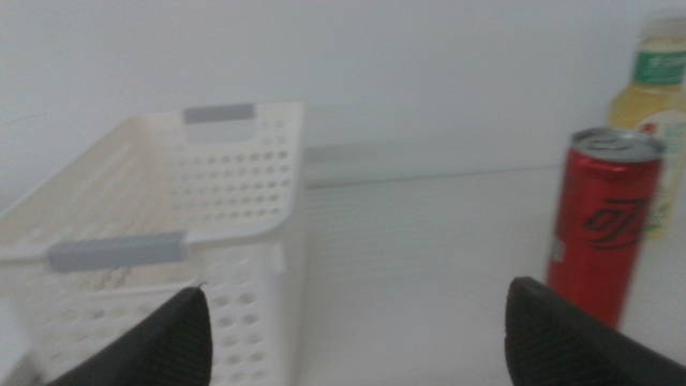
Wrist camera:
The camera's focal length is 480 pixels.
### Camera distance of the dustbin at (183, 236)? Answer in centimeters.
Maybe 25.3 cm.

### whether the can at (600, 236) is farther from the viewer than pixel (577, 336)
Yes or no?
yes

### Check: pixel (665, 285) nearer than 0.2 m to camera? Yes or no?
no

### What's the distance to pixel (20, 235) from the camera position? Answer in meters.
It's about 0.314 m away.

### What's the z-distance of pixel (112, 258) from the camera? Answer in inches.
About 10.2 in from the camera.

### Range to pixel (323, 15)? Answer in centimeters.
55.1 cm from the camera.

